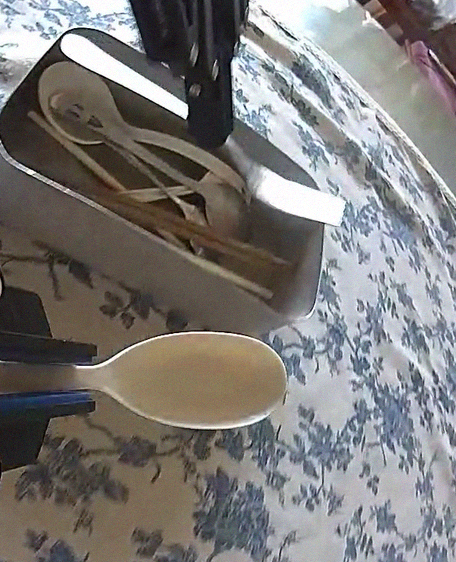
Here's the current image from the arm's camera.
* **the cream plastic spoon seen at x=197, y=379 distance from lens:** 14.5 cm
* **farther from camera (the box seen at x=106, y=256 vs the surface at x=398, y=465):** The surface at x=398, y=465
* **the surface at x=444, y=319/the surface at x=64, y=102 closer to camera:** The surface at x=64, y=102
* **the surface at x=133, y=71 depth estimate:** 27.2 cm
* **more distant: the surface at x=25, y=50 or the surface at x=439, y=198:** The surface at x=439, y=198
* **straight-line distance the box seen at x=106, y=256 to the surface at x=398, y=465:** 32.6 cm
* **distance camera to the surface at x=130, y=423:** 24.1 cm
